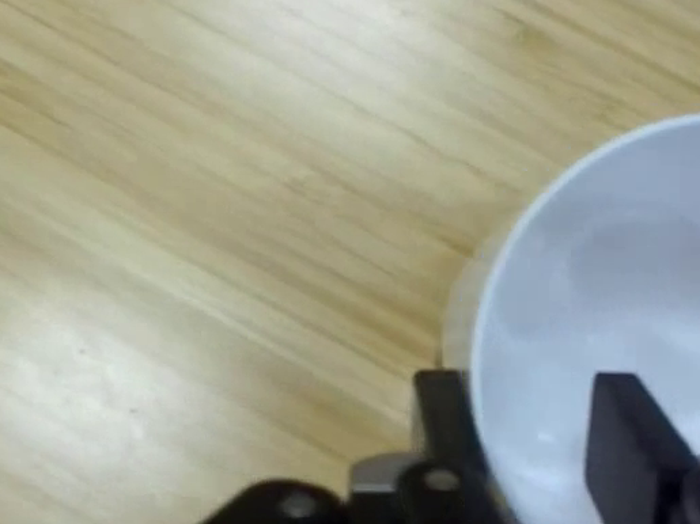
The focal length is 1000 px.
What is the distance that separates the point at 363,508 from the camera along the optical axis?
5.03 inches

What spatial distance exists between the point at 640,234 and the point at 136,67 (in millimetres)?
125

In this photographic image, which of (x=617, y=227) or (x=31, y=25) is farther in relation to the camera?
(x=31, y=25)

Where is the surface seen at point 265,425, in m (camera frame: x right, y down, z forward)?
(-0.019, 0.037, 0.222)

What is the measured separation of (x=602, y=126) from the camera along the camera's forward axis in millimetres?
246

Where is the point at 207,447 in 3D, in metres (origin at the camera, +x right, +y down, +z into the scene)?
(-0.032, 0.042, 0.221)

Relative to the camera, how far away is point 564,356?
222 millimetres

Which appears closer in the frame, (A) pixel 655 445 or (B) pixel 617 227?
(A) pixel 655 445

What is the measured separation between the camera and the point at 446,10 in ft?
0.830

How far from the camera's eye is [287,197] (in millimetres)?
238

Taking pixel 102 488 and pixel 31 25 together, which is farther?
pixel 31 25

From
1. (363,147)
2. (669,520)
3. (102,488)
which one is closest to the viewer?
(669,520)

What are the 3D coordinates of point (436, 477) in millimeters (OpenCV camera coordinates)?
(11, 28, 127)

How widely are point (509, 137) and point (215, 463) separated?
0.105m

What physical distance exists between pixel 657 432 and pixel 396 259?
9.8 cm

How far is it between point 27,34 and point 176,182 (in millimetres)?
53

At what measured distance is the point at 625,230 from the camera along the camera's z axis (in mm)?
214

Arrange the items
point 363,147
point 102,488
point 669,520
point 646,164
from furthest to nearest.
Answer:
point 363,147 → point 102,488 → point 646,164 → point 669,520

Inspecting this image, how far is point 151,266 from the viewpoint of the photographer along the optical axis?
232 mm

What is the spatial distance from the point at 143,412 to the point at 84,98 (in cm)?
7.8

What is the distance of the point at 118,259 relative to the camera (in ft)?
0.761

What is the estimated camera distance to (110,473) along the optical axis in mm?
218
